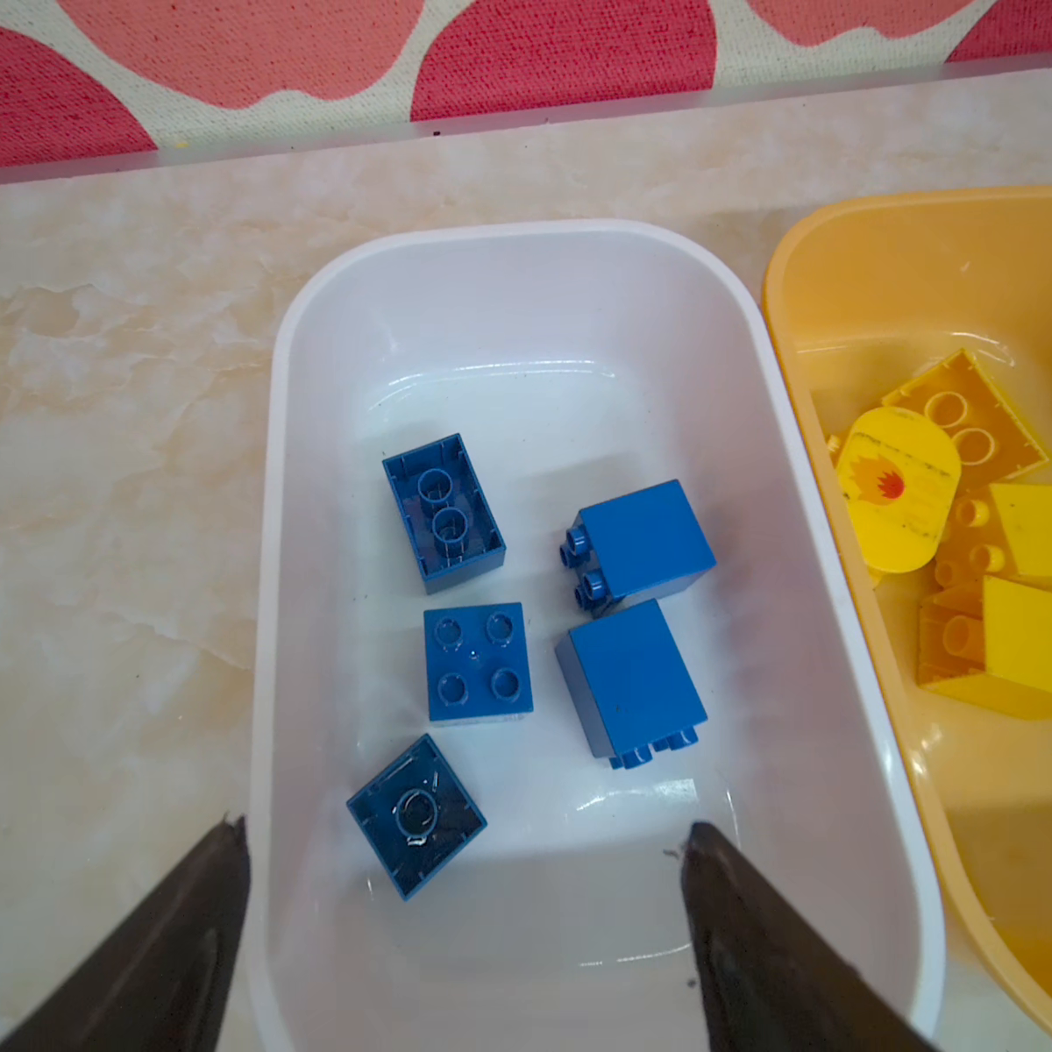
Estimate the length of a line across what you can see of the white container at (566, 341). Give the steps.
Real span ~ 16.3 cm
Opposite edges: (257, 653), (857, 623)
Apparent span = sqrt((857 - 257)**2 + (653 - 623)**2) = 601 px
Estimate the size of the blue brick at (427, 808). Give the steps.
Real span ~ 3.2 cm
Opposite edges: (371, 846), (462, 786)
Apparent span = sqrt((462 - 371)**2 + (846 - 786)**2) = 109 px
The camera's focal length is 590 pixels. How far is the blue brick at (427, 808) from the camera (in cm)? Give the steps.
Depth = focal length * real span / apparent span = 590 * 3.2 / 109 = 17.3 cm
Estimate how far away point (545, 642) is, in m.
0.224
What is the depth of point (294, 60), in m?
0.321
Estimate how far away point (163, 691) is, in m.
0.220
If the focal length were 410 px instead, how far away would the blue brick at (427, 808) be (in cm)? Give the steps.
Depth = focal length * real span / apparent span = 410 * 3.2 / 109 = 12.0 cm
